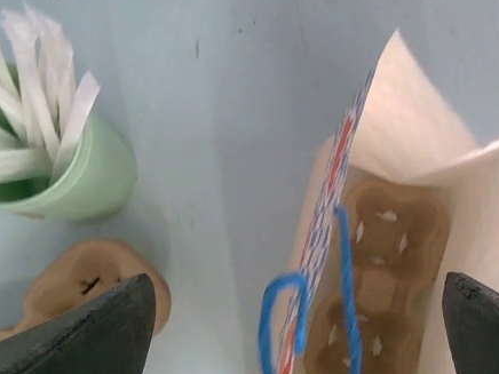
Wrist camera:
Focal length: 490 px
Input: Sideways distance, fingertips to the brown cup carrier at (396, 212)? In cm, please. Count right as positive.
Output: +9.9
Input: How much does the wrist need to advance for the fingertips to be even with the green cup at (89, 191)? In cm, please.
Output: 19.3
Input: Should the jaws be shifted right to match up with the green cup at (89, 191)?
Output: No
